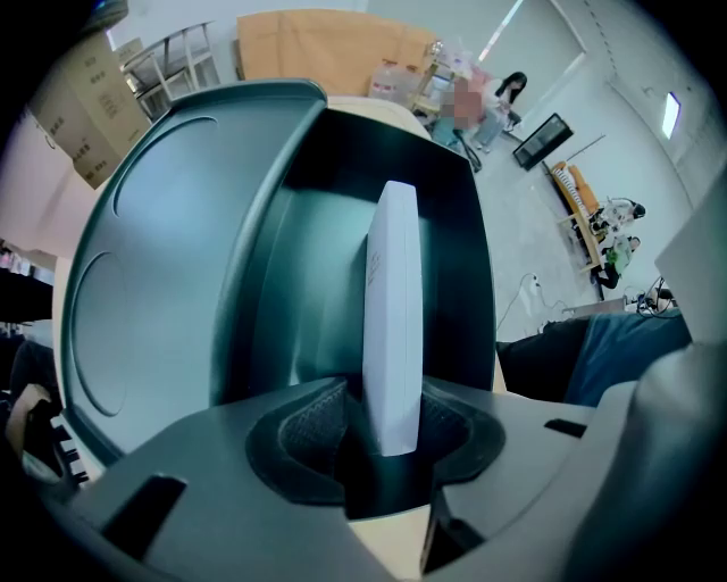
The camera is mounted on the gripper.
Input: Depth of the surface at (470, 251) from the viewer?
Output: About 0.107 metres
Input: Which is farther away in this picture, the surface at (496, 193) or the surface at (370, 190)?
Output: The surface at (496, 193)
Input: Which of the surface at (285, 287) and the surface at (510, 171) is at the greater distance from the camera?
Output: The surface at (510, 171)
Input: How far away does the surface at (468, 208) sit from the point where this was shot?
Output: About 0.112 metres
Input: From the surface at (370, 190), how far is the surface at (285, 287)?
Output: About 0.108 metres
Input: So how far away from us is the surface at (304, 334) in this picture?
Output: About 0.109 metres
